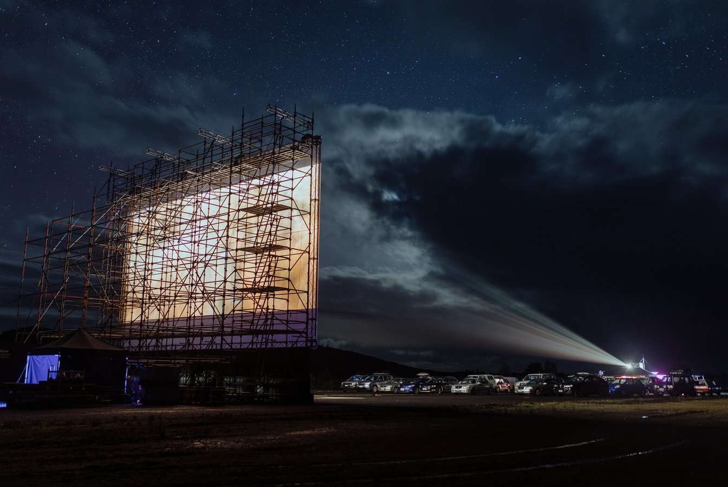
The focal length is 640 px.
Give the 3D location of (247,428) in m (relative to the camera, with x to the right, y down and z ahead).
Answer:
(-2.84, 4.52, 15.58)

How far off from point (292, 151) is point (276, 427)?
21.8 m

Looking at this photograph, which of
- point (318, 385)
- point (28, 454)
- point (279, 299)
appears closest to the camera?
point (28, 454)

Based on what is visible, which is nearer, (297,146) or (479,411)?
(479,411)

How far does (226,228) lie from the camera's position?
1401 inches

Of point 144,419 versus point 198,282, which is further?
point 198,282

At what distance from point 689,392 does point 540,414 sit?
27501 mm

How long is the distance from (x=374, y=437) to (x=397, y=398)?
21466 mm

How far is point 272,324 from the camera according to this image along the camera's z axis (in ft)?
109

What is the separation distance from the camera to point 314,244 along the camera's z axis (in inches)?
1356

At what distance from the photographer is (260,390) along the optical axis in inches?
1211

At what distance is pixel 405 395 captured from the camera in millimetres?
39812

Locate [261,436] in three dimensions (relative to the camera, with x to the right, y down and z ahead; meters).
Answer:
(-2.17, 4.12, 13.58)

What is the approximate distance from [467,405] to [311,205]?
13.9 meters

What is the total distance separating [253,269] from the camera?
122 ft

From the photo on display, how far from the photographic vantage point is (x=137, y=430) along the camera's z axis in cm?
1444

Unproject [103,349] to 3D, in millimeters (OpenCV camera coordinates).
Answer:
(-11503, 4680, 28203)

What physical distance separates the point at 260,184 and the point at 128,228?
13022mm

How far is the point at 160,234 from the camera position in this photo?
41656 millimetres

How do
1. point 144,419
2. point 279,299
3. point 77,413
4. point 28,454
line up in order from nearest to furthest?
point 28,454 < point 144,419 < point 77,413 < point 279,299

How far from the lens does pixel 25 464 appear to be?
31.4 feet

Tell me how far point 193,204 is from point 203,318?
7.31 metres

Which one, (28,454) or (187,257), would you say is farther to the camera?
(187,257)
